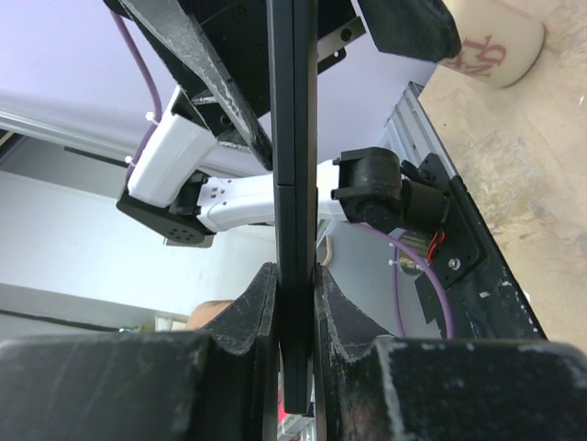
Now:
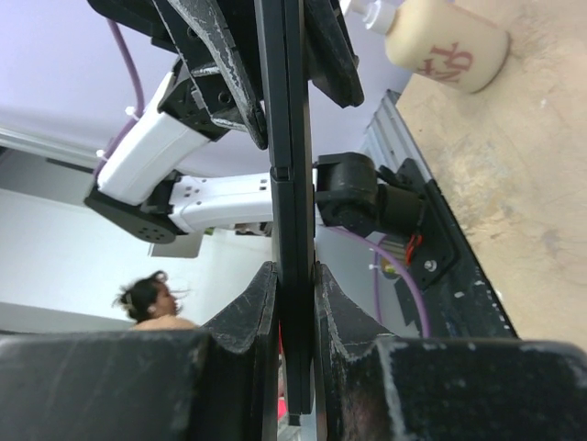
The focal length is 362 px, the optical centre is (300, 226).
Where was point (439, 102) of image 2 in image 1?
[466, 96]
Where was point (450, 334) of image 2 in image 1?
[473, 334]
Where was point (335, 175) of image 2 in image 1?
[358, 170]
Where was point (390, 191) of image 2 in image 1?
[413, 187]
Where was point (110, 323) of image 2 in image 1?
[123, 309]
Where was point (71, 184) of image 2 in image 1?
[85, 171]
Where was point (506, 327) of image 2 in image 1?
[535, 330]
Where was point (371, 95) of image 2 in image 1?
[392, 86]
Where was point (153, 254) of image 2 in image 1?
[167, 243]
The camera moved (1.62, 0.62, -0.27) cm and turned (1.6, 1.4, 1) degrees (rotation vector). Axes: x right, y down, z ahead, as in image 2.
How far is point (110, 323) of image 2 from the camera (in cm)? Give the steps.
Match in image 1: (123, 309)
Lens distortion: small
With the camera's turn undone = (123, 309) rotated by (-1.6, -1.4, -1) degrees = (112, 324)
Parallax in x = 112 − 110 = 2 px, too small to triangulate
Depth by eye ≈ 232.0 cm
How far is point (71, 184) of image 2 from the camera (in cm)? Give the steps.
Match in image 1: (85, 171)
Lens distortion: small
With the camera's turn undone = (85, 171) rotated by (-1.6, -1.4, -1) degrees = (73, 184)
Parallax in x = 73 − 71 = 2 px, too small to triangulate
Depth by eye ≈ 272.3 cm
